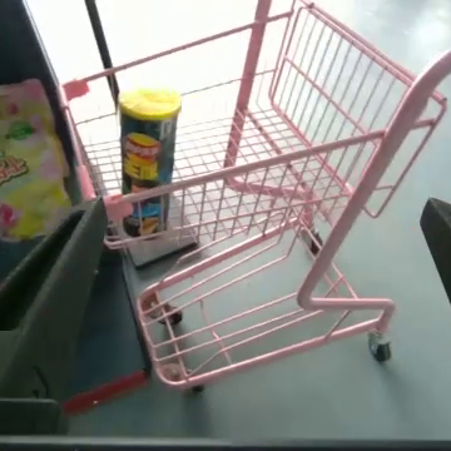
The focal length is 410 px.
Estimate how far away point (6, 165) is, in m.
0.637
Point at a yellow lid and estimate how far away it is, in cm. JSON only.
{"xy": [147, 104], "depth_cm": 44.5}
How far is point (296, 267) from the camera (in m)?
1.391
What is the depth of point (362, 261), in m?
1.421
